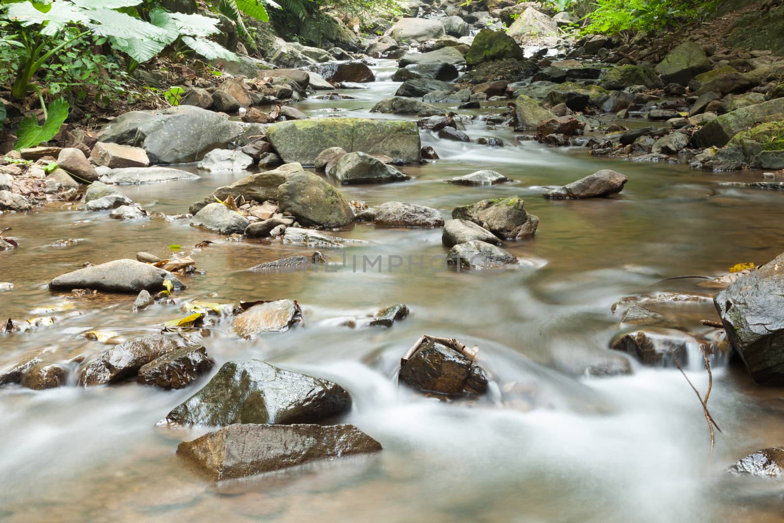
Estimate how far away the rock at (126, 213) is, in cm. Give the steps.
Endpoints: (109, 213), (147, 213)
Actual size ≈ 36.0 cm
Apparent size = 147 - 109 = 38 px
Focal length ≈ 580 px
Depth = focal length · actual size / apparent size = 580 · 36.0 / 38 = 549.5 cm
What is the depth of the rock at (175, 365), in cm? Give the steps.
Endpoints: (138, 382), (205, 349)
Actual size ≈ 34.2 cm
Apparent size = √((205 - 138)² + (382 - 349)²) = 75 px
Depth = focal length · actual size / apparent size = 580 · 34.2 / 75 = 264.5 cm
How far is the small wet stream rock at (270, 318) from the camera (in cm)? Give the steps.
Endpoints: (231, 323), (301, 312)
Actual size ≈ 39.0 cm
Apparent size = √((301 - 231)² + (323 - 312)²) = 71 px
Depth = focal length · actual size / apparent size = 580 · 39.0 / 71 = 318.6 cm
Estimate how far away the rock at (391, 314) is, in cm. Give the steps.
Endpoints: (371, 325), (405, 305)
Actual size ≈ 23.1 cm
Apparent size = √((405 - 371)² + (325 - 305)²) = 39 px
Depth = focal length · actual size / apparent size = 580 · 23.1 / 39 = 343.5 cm
